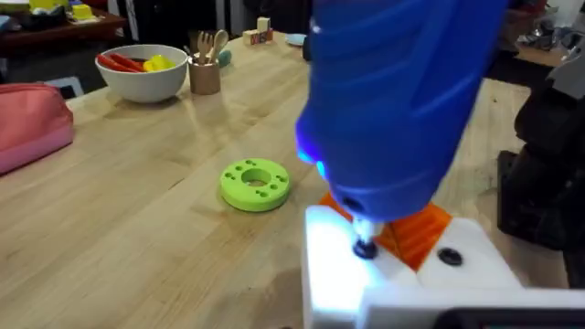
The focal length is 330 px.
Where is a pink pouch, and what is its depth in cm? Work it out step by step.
Position in the image: (32, 123)
Edges: (37, 82), (37, 159)
Span in pixels = 159 - 82 = 77 px
Actual span: about 10.9 cm
Depth = focal length * actual span / span in pixels = 330 * 10.9 / 77 = 46.7 cm
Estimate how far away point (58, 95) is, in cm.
47.2
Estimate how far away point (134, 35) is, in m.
2.601
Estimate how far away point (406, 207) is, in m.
0.123
